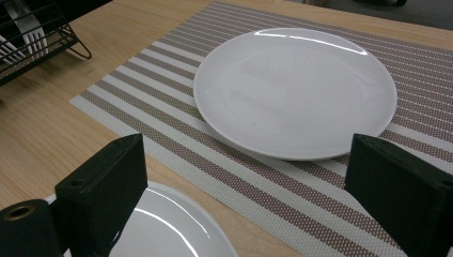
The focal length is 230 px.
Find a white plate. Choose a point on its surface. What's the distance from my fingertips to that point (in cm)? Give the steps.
Where the fingertips would meet: pixel (244, 141), depth ≈ 11.2 cm
White plate: pixel (295, 89), depth ≈ 25.2 cm
Ahead = object depth − fingertip depth = 25.2 − 11.2 = 14.0 cm
Right of the fingertips ≈ 6.7 cm
Down from the fingertips ≈ -4.9 cm
Straight-line distance = √(ahead² + right² + down²) = √(14.0² + 6.7² + (-4.9)²) = 16.3 cm
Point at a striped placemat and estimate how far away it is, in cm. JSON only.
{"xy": [289, 195], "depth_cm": 18.3}
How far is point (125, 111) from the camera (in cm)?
25.8
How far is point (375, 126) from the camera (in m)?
0.20
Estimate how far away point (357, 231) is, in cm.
16.2
